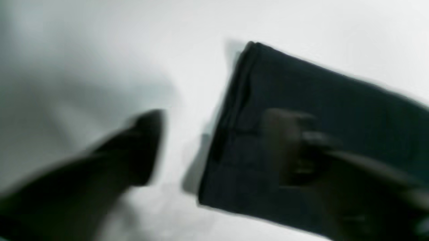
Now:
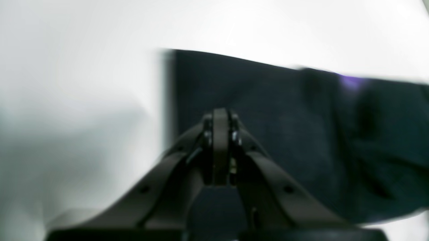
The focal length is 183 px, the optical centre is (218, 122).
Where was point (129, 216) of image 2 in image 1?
on the gripper
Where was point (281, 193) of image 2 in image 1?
on the gripper
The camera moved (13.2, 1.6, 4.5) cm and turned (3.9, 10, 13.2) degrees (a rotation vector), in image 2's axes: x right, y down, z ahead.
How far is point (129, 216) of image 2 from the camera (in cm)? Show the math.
Same point in image 1: it moves with the camera, so can't triangulate
Depth by eye: about 5.1 cm
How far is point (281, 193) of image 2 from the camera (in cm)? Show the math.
Same point in image 1: it moves with the camera, so can't triangulate
Depth by eye: about 6.1 cm
